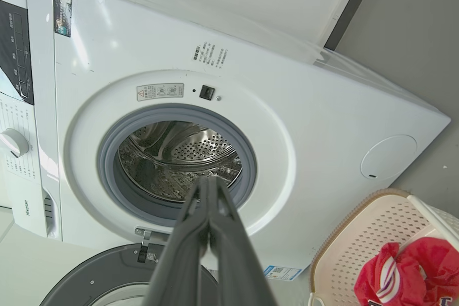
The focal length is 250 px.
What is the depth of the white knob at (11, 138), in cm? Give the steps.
Real size ≈ 5.3 cm
Opposite edges: (6, 129), (22, 154)
Apparent size = sqrt((22 - 6)^2 + (154 - 129)^2) = 30 px
Distance from the camera = focal length * real size / apparent size = 250 * 5.3 / 30 = 44.2 cm
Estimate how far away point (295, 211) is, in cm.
58.4
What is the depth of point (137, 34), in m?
0.356
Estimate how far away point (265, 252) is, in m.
0.682
